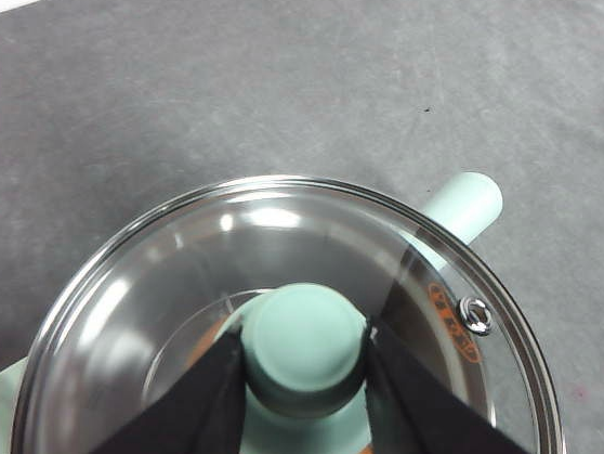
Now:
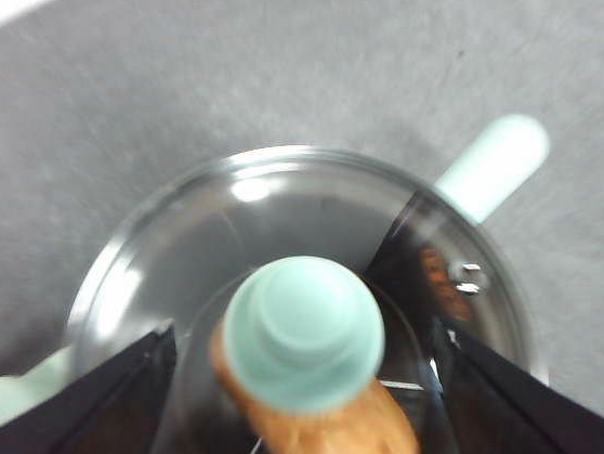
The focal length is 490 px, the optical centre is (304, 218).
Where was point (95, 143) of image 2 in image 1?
[68, 152]
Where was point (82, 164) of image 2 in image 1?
[53, 171]
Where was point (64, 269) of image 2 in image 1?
[22, 276]
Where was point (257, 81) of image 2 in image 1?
[236, 111]
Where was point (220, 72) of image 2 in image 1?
[201, 97]
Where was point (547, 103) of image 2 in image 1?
[500, 164]
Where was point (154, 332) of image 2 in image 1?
on the gripper
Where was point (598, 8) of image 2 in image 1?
[549, 84]
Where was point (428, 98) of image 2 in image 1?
[396, 146]
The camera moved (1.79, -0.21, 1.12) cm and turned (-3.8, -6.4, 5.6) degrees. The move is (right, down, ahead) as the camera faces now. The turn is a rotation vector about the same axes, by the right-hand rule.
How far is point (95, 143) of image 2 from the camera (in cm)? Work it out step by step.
In image 1: (68, 152)
Lens distortion: small
Corrected for the turn = (68, 152) rotated by (3.8, 6.4, -5.6) degrees = (124, 142)
Disparity in x = 124 - 95 = 29 px
Pixels from centre = 124 - 304 = -180 px
Depth = (focal length * move right - pixels from centre * move ahead) / disparity = (490 * 1.79 - (-180) * 1.12) / 29 = (877.1 - (-201.6)) / 29 = 1078.7 / 29 = 37.2 cm
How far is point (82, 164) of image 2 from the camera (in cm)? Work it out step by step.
In image 1: (53, 171)
Lens distortion: small
Corrected for the turn = (53, 171) rotated by (3.8, 6.4, -5.6) degrees = (112, 162)
Disparity in x = 112 - 82 = 30 px
Pixels from centre = 112 - 304 = -192 px
Depth = (focal length * move right - pixels from centre * move ahead) / disparity = (490 * 1.79 - (-192) * 1.12) / 30 = (877.1 - (-215.04)) / 30 = 1092.14 / 30 = 36.4 cm
